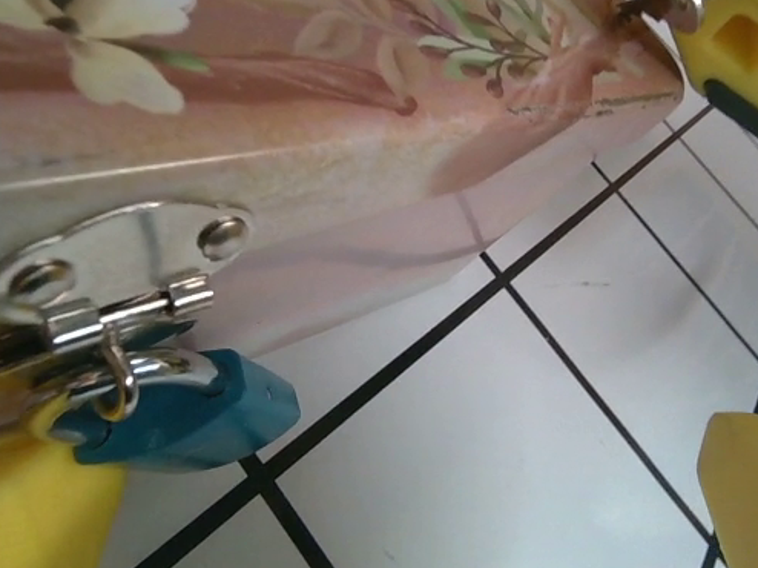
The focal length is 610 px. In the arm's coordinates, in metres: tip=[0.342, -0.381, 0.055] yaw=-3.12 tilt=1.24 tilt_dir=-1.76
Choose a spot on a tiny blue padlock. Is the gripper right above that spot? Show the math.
Tiny blue padlock: pixel (210, 422)
Spot straight below the gripper: (296, 510)
Offset right in the picture ≈ -0.032 m
Offset up in the picture ≈ -0.005 m, after correcting for the viewing angle (in raw pixels, the point is above the landing spot)
Picture right, in the arm's axes = (cos(yaw), sin(yaw)) = (cos(-3.12), sin(-3.12)) = (-1.000, -0.022)
Picture up, in the arm's axes = (-sin(yaw), cos(yaw)) = (0.022, -1.000)
Move = offset right × picture right + offset up × picture up = -0.032 × (-1.000, -0.022) + (-0.005) × (0.022, -1.000) = (0.032, 0.006) m
Target = tip + move = (0.342, -0.381) + (0.032, 0.006) = (0.374, -0.375) m
Distance to move = √(0.032² + 0.006²) = 0.033 m
Lined up (within 0.02 m)? 0.033 ≥ 0.02, so no
